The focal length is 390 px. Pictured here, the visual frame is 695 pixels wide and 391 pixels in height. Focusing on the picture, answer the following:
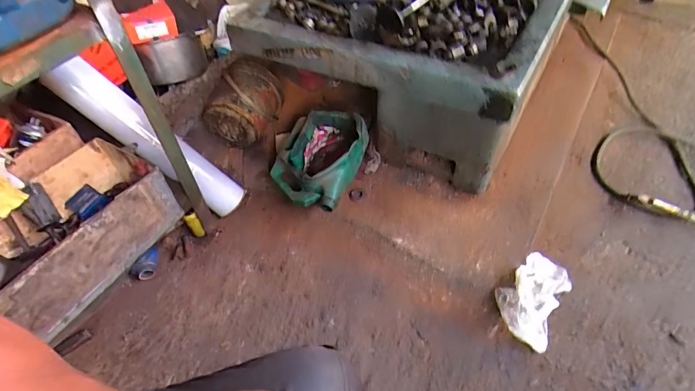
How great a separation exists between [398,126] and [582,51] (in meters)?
1.05

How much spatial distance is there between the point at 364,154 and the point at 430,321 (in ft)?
1.62

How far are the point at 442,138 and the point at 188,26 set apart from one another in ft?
2.43

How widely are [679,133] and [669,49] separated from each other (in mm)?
607

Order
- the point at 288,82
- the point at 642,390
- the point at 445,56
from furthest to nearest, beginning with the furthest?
the point at 288,82, the point at 642,390, the point at 445,56

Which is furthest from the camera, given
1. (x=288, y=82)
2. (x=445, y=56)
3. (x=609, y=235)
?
(x=288, y=82)

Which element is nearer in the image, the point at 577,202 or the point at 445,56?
the point at 445,56

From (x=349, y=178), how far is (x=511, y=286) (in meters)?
0.48

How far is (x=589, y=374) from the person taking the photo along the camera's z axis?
2.657 ft

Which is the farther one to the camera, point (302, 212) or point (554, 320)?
point (302, 212)

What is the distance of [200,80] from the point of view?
1167mm

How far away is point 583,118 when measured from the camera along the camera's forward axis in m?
1.34

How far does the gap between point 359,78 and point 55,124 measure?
0.75m

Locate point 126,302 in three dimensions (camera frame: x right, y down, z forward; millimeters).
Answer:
(-530, 257, 928)

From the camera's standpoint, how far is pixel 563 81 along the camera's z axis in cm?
146.3

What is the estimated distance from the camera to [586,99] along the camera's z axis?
1411mm

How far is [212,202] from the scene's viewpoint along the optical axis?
104.2cm

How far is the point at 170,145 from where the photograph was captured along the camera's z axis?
84.4 cm

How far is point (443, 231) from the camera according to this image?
99.2cm

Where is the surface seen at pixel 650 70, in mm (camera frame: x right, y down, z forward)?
(1220, -502, 1557)

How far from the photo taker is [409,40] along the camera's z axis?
1.545 ft

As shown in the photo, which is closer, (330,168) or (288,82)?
(330,168)

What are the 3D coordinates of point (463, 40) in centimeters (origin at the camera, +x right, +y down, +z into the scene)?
(13.8, -18.4, 45.7)
